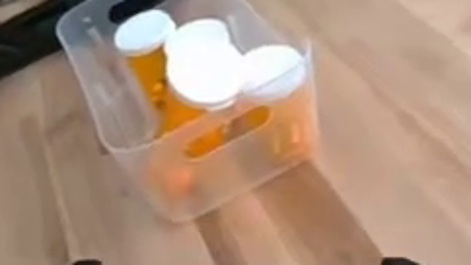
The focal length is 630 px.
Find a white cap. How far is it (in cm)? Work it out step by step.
Position in the image: (144, 30)
Endpoints: (116, 44), (172, 20)
Apparent span = sqrt((172 - 116)**2 + (44 - 20)**2) = 61 px
Actual span ~ 4.4 cm
Depth = focal length * actual span / apparent span = 630 * 4.4 / 61 = 45.4 cm
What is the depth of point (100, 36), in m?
0.51
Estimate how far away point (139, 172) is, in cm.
38.5
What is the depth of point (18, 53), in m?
0.63
